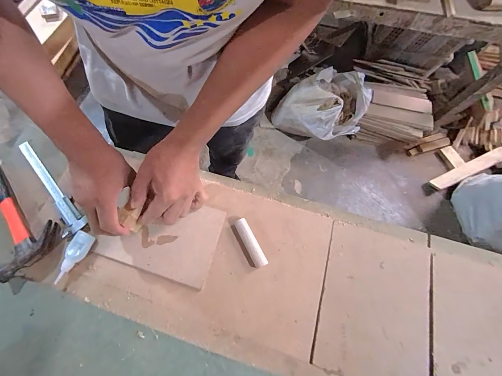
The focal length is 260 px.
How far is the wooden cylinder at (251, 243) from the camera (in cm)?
41.9
